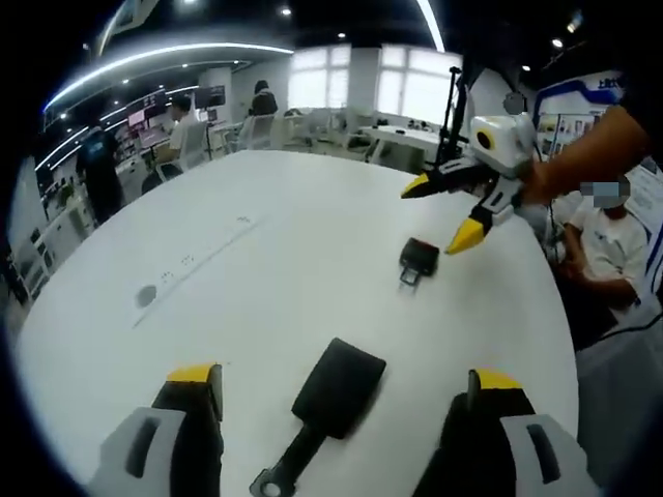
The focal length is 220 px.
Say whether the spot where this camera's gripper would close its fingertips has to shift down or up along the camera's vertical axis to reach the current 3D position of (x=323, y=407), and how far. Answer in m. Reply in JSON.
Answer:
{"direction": "down", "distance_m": 0.043}

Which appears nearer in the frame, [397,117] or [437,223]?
[437,223]

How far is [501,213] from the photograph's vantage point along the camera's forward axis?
18.6 centimetres

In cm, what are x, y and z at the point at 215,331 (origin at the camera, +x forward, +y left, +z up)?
(19.3, 13.0, -6.8)

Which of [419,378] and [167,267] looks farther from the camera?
[167,267]

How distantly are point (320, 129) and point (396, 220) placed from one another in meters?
3.883

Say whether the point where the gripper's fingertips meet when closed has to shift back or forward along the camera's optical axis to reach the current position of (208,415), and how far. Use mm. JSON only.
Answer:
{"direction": "back", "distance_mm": 60}

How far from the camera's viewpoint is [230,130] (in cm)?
249.9

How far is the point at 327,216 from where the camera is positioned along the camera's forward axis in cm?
37.1

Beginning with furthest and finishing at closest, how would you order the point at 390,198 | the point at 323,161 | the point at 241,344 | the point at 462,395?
1. the point at 323,161
2. the point at 390,198
3. the point at 241,344
4. the point at 462,395

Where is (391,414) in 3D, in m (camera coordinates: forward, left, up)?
(0.148, -0.041, -0.123)

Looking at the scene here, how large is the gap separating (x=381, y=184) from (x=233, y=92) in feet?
17.178

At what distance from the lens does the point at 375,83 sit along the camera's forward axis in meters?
3.046

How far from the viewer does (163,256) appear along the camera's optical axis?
0.271 meters

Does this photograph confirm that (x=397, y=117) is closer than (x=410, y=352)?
No

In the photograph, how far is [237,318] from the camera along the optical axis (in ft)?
0.686

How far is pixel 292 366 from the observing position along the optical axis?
0.178m

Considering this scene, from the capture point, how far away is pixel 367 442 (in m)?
0.130

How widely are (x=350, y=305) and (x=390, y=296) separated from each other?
4.8cm

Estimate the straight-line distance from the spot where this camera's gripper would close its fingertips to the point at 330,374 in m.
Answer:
0.042

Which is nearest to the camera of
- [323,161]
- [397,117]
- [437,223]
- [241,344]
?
[241,344]

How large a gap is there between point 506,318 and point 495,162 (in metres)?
0.199

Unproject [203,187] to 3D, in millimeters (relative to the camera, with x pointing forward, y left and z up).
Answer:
(480, 375, 213)

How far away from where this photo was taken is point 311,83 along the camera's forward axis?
134.04 inches

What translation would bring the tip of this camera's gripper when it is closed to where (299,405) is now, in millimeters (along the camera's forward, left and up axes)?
(19, 34, -43)

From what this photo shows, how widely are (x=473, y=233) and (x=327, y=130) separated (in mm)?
3956

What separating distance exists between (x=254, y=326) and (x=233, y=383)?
6.4 centimetres
